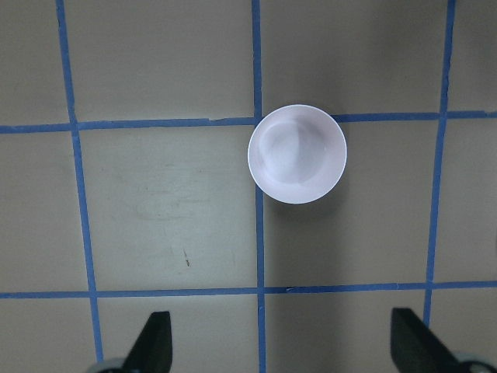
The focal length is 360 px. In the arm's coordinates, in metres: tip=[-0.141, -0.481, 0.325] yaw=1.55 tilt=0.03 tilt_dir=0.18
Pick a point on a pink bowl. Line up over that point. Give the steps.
Pink bowl: at (297, 154)
Spot straight below the gripper: (260, 195)
Offset right in the image ≈ 0.050 m
Offset up in the image ≈ 0.055 m
Image right, in the arm's axes = (cos(yaw), sin(yaw)) = (cos(1.55), sin(1.55)) = (0.021, 1.000)
Image up, in the arm's axes = (-sin(yaw), cos(yaw)) = (-1.000, 0.021)
Move = offset right × image right + offset up × image up = 0.050 × (0.021, 1.000) + 0.055 × (-1.000, 0.021) = (-0.054, 0.051) m
Goal = tip + move = (-0.141, -0.481) + (-0.054, 0.051) = (-0.195, -0.430) m
Length of the move = √((-0.054)² + 0.051²) = 0.074 m
Lined up before moving (within 0.02 m)? 0.074 ≥ 0.02, so no
